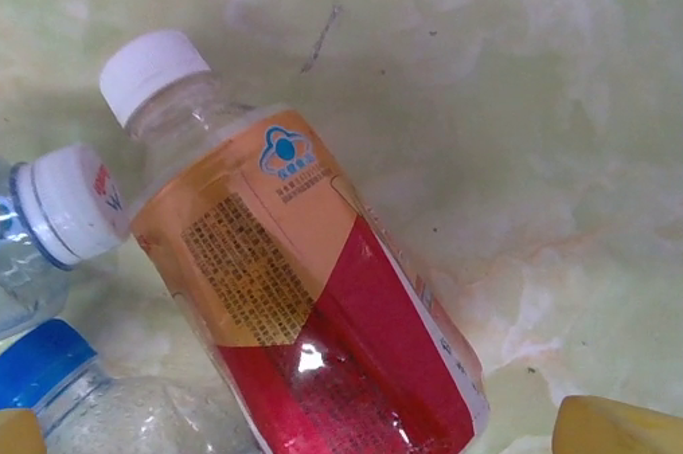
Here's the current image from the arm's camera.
Q1. Horizontally speaking, is the white cap at (x=159, y=58) right of the tool tip? Answer in JSON.
A1. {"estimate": false}

Q2. Determine if the end effector, advanced 4 cm along its pointing direction, would still be short of the white cap at (x=159, y=58). Answer in JSON.
A2. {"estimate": true}

